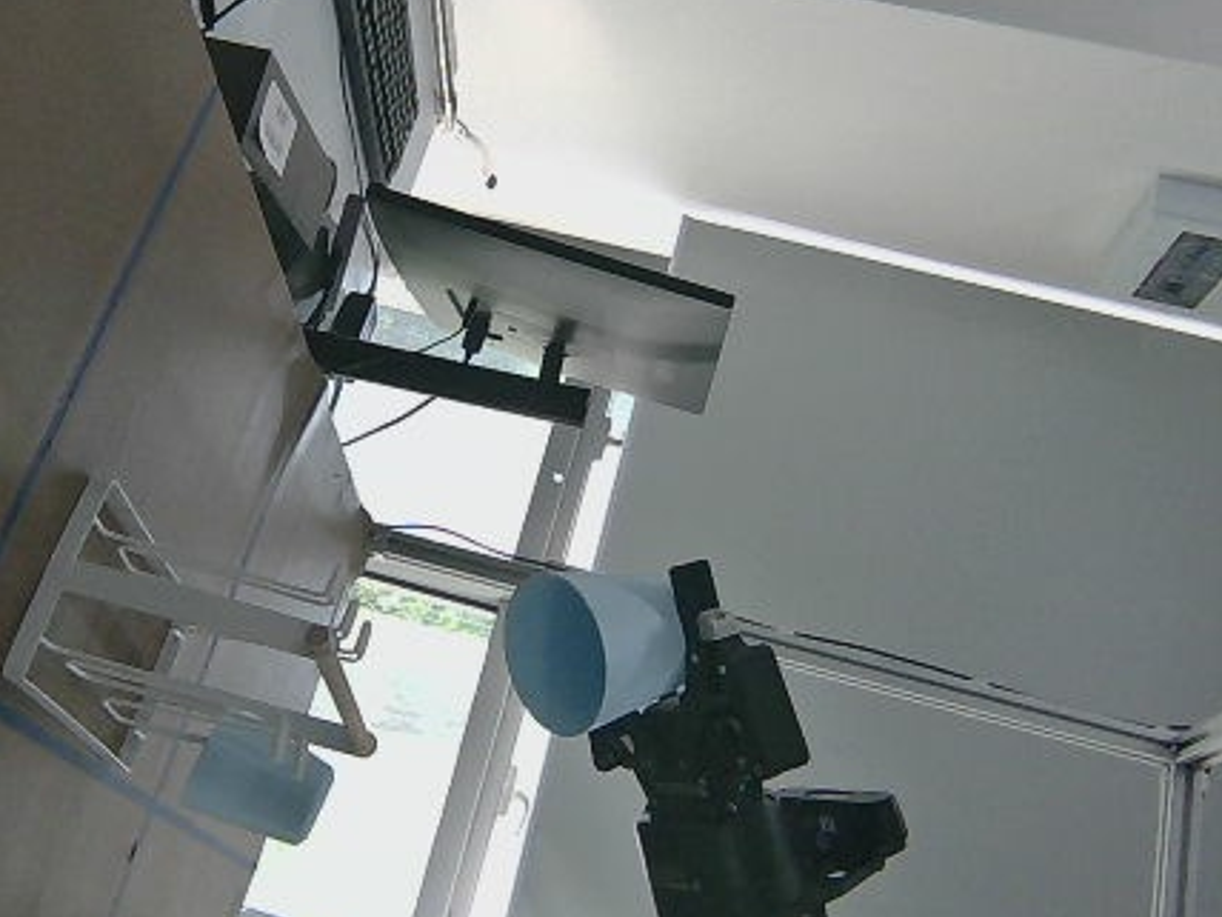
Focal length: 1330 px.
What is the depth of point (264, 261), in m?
1.002
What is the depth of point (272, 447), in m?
1.135
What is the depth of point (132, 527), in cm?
87.4
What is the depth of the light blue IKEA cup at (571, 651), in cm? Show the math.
Real size ≈ 9.2 cm
Opposite edges: (510, 667), (684, 623)
Apparent size = √((684 - 510)² + (667 - 623)²) = 179 px
Distance = focal length × real size / apparent size = 1330 × 9.2 / 179 = 68.4 cm
